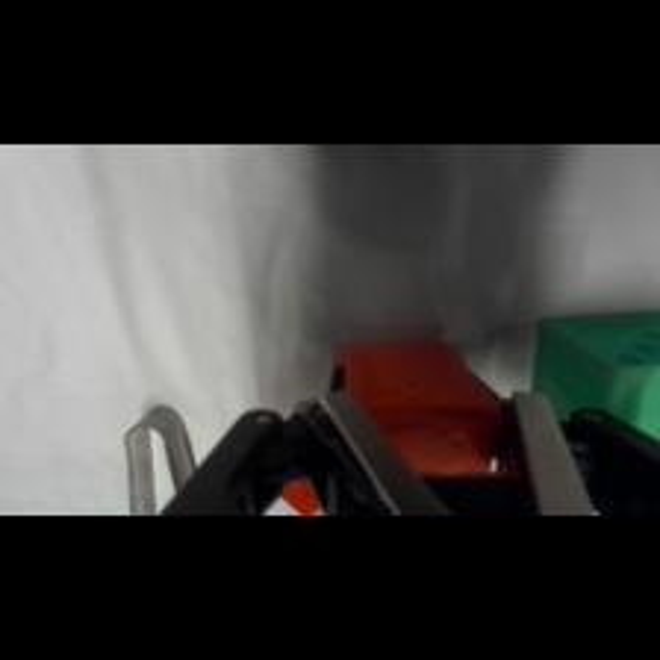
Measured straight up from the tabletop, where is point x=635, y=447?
3.1 inches.
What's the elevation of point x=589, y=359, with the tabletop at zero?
1.3 inches.
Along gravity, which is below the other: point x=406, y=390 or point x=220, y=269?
Point x=220, y=269.
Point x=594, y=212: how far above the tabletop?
0.0 inches.
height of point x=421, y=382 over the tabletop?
1.8 inches.
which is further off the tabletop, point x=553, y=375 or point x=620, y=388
Point x=620, y=388.
